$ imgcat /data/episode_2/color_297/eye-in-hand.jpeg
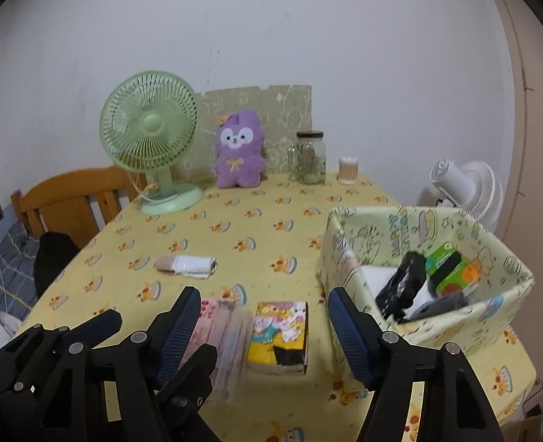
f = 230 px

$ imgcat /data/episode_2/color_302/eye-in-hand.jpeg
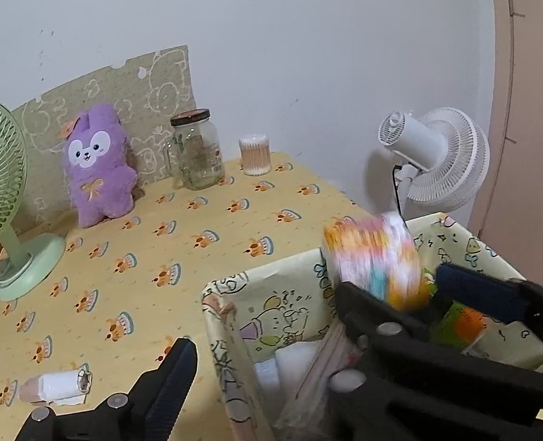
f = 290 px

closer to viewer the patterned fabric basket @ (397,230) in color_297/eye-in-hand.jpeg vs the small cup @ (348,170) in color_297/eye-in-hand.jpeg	patterned fabric basket
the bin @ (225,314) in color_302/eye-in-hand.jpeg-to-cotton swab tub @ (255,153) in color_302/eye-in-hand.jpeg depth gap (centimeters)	38
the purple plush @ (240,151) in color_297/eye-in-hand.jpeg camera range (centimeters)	58
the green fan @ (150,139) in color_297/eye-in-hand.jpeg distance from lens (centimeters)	39
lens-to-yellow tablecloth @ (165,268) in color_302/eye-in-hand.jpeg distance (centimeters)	34
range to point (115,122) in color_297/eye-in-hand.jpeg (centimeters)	34
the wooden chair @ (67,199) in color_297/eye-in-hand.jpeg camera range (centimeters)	67
